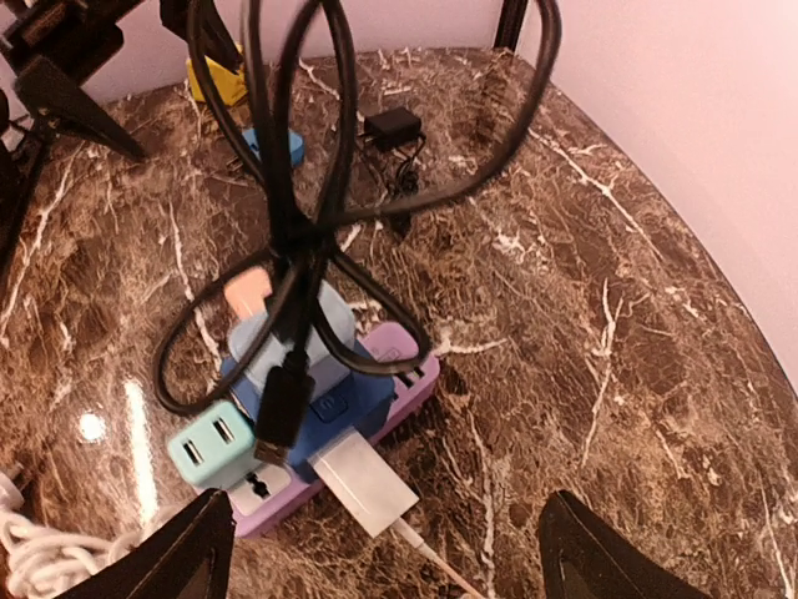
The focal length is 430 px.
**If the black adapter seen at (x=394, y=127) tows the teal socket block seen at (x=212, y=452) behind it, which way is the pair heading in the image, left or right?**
Right.

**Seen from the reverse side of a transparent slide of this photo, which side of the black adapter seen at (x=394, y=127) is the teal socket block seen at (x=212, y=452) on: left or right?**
Right.

